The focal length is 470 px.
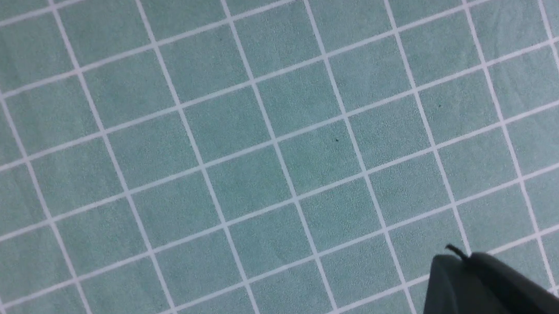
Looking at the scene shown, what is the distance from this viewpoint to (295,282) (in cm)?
30.5

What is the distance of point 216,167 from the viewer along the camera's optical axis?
0.30 meters

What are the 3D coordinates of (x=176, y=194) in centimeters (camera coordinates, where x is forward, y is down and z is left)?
(29.7, 2.4, 6.5)

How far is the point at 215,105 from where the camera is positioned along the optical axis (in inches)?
11.71

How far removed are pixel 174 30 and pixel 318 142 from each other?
115mm

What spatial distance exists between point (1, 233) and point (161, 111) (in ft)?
0.40

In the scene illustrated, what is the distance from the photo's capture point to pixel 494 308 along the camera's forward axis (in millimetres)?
91

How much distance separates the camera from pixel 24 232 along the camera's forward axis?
0.29 meters

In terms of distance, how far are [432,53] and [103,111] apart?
0.21m

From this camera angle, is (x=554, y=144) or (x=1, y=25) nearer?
(x=1, y=25)

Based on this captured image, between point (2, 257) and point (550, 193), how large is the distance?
36.0cm

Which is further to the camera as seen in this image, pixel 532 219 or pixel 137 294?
pixel 532 219

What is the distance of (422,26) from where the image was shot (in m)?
0.31

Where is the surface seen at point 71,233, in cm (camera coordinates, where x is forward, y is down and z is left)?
(29.1, 4.8, 12.9)

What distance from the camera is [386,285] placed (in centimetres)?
31.1

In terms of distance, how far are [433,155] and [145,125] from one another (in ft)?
0.62

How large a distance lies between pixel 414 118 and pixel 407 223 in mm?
70

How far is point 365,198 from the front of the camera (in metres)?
0.31

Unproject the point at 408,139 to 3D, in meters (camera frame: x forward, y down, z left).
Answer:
(0.311, -0.011, -0.085)

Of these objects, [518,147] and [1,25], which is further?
[518,147]

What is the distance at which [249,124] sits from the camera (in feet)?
0.98
